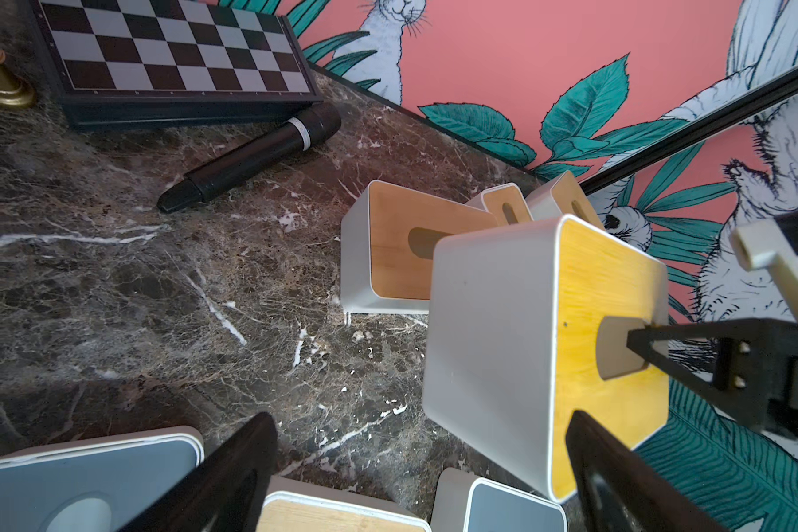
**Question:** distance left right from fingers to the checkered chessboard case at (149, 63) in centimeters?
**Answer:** left 26.9 cm

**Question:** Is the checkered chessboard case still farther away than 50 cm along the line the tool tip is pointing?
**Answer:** nope

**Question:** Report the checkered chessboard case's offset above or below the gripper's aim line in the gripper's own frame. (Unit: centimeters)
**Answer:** up 11.6 cm

